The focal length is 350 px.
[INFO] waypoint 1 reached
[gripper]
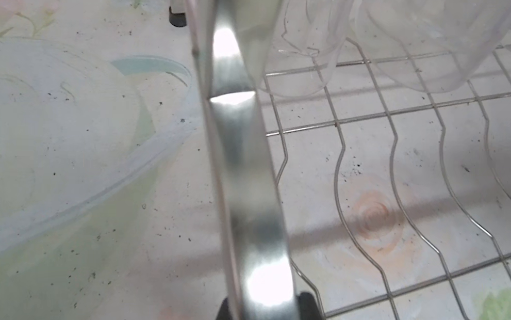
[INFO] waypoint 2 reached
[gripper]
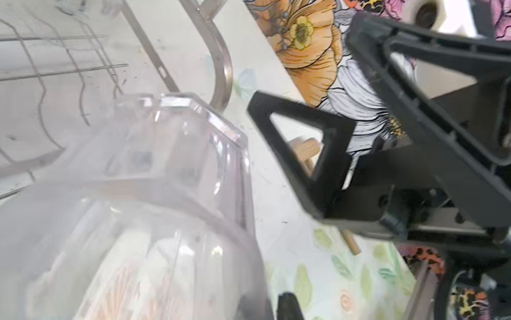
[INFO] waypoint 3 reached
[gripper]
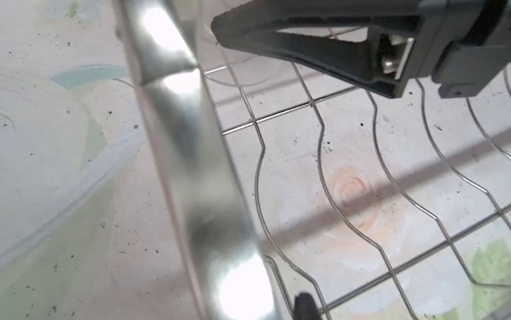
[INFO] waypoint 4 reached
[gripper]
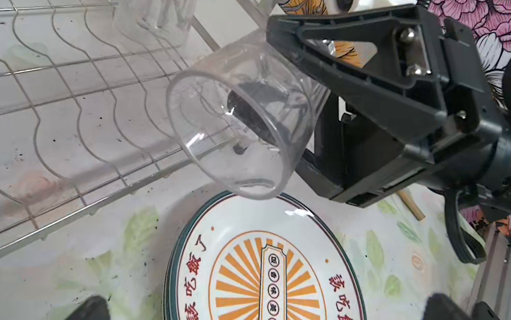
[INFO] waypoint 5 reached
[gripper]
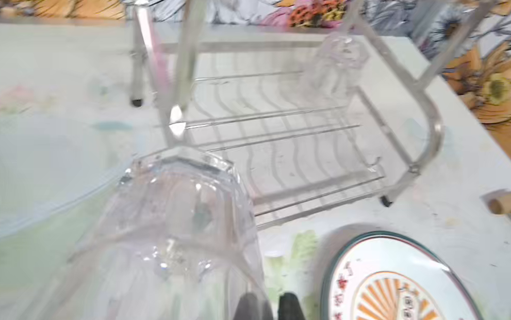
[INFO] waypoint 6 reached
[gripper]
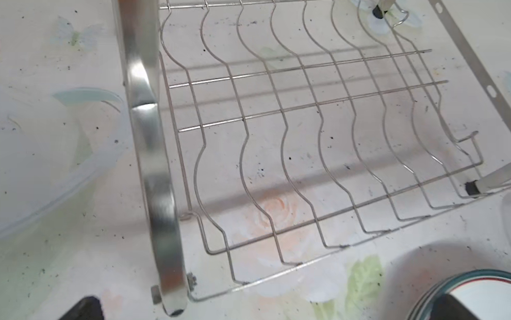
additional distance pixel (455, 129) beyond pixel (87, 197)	0.112 metres
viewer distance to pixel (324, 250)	0.302 metres
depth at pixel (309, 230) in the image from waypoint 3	0.210 metres
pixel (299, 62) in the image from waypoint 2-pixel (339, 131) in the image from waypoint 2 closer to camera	pixel (339, 131) in the image from waypoint 2
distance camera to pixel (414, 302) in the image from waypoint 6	0.302 metres
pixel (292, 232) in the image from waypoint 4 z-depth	0.391 metres
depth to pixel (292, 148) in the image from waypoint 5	0.519 metres
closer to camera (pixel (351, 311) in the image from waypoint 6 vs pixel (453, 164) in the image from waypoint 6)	pixel (351, 311) in the image from waypoint 6
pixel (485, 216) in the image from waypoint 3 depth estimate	0.224 metres
